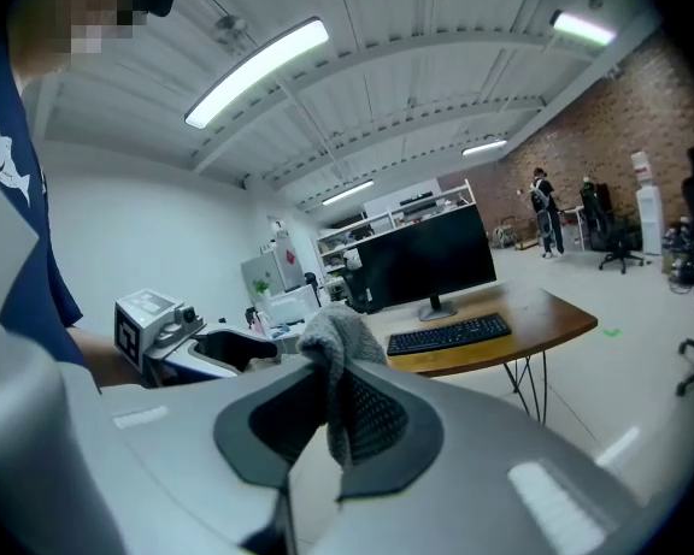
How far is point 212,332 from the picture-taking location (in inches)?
8.03

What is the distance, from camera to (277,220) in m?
2.860

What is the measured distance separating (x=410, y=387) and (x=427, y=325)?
0.805 metres

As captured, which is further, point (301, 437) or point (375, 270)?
point (375, 270)

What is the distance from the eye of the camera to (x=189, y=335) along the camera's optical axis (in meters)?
0.177

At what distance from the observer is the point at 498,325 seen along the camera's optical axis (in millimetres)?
522

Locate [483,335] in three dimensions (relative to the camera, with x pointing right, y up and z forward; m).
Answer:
(0.452, -0.192, 0.515)

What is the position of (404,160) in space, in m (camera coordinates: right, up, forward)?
(1.344, 2.658, 3.639)

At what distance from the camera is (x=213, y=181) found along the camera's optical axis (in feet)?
6.142

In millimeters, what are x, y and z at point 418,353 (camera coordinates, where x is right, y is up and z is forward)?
(255, -268, 600)

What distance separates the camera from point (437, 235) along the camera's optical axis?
2.574 feet

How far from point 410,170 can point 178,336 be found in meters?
4.606

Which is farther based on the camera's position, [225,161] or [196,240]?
[225,161]

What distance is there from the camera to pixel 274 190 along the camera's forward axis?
297.6 cm

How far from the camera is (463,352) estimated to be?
0.508 metres

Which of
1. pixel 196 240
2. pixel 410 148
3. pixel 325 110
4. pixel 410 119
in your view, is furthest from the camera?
pixel 410 148

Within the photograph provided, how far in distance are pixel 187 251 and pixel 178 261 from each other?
15.7cm

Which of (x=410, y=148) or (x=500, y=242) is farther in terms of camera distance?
(x=500, y=242)

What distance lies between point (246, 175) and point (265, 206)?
62.7 centimetres

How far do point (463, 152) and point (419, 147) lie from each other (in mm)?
943

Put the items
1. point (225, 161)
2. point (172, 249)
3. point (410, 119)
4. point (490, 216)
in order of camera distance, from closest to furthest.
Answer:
point (172, 249)
point (225, 161)
point (410, 119)
point (490, 216)

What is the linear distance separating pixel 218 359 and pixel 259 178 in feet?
10.636

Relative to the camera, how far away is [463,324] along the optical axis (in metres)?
0.630
